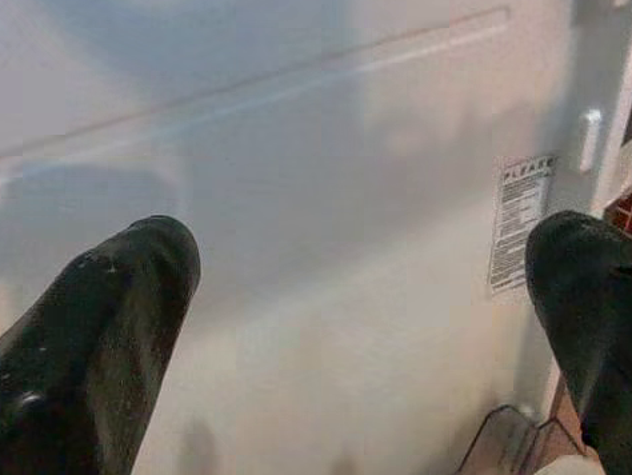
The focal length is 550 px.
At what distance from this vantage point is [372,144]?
7.87 inches

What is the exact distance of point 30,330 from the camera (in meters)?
0.07

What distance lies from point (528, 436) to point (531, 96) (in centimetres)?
26.4

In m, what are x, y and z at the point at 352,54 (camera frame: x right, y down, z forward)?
(0.012, -0.060, 0.175)

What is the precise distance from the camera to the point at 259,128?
174mm

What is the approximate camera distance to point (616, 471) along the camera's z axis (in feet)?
0.24

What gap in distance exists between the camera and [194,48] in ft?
0.49

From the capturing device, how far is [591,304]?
78 mm

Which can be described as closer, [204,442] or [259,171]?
[259,171]

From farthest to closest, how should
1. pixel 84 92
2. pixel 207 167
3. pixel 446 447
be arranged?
pixel 446 447
pixel 207 167
pixel 84 92

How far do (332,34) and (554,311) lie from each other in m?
0.11

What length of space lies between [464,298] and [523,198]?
0.06 m

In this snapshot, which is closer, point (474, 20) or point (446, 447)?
point (474, 20)

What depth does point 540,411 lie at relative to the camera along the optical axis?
378 millimetres

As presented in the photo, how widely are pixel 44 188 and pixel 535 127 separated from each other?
19.5 centimetres

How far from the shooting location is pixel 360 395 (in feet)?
0.94

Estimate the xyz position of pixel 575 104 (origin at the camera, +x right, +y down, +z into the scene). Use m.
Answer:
(0.116, -0.059, 0.236)
